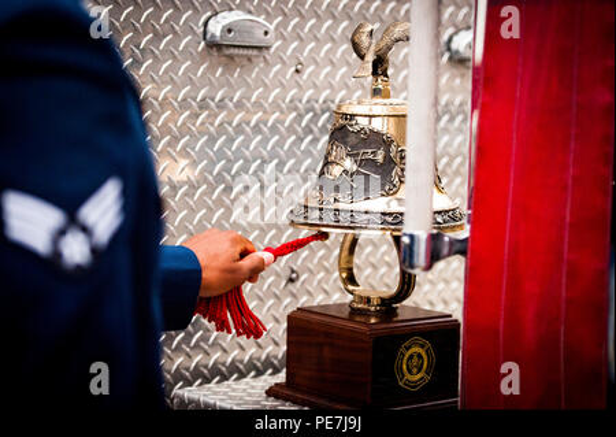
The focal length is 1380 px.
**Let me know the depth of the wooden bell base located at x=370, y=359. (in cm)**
about 157.0 cm

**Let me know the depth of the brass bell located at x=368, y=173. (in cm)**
about 157.8 cm

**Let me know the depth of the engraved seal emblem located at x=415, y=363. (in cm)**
about 160.9 cm

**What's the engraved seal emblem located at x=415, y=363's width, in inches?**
about 2.4 in

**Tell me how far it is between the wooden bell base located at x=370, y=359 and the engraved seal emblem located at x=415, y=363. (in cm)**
about 6.8 cm

